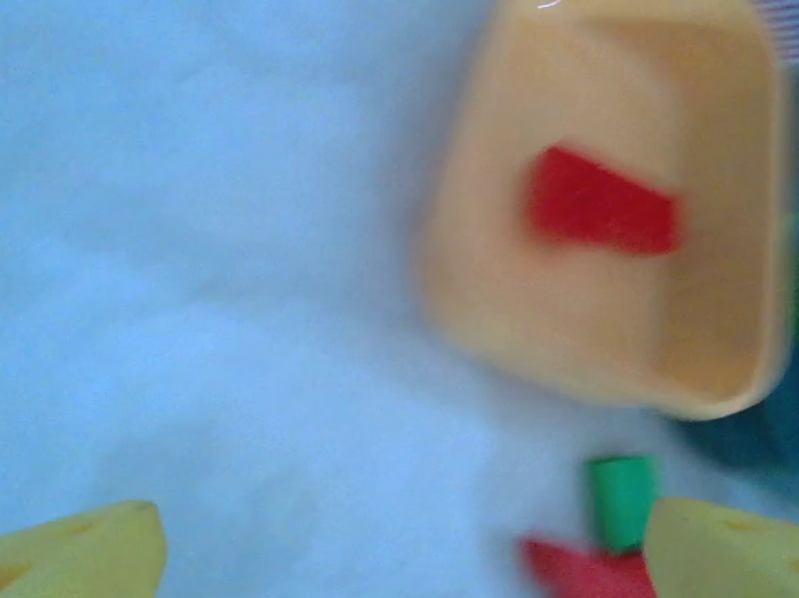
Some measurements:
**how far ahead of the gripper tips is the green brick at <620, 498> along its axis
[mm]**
118 millimetres

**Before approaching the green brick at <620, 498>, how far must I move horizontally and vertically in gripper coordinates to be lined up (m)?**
0.102 metres to the right / 0.107 metres down

